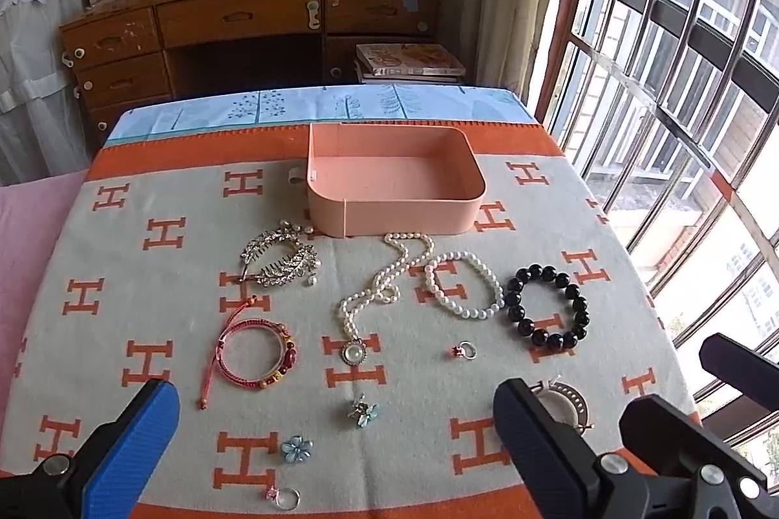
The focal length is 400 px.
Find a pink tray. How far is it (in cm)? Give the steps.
Position in the image: (375, 178)
Edges: (308, 180), (484, 180)
Span in the image = 484 - 308 = 176 px
True span ≈ 19.2 cm
Depth = focal length * true span / span in the image = 400 * 19.2 / 176 = 43.6 cm
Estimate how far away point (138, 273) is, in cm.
36.3
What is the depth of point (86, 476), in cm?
6.4
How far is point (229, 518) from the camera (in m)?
0.23
